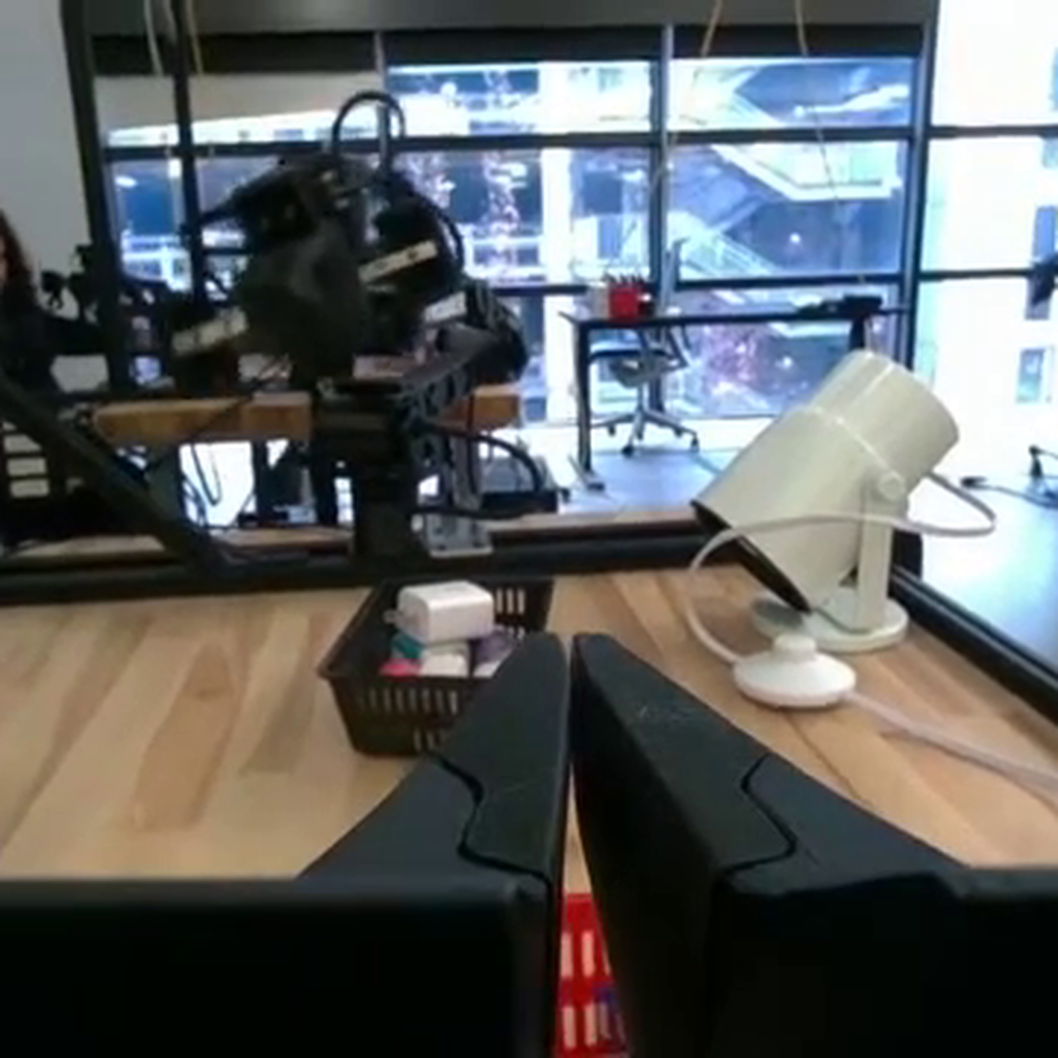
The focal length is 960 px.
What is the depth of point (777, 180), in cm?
409.1
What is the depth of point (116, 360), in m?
2.03
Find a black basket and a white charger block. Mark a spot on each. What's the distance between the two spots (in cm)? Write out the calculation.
Black basket: pixel (401, 709), depth: about 49.8 cm
White charger block: pixel (448, 612), depth: about 55.4 cm
Offset across the image: about 5.0 cm
Depth offset = 55.4 - 49.8 = 5.6 cm
Straight-line distance = sqrt(offset across the image^2 + depth offset^2) = sqrt(5.0^2 + 5.6^2) = 7.5 cm
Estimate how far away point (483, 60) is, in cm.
388.6
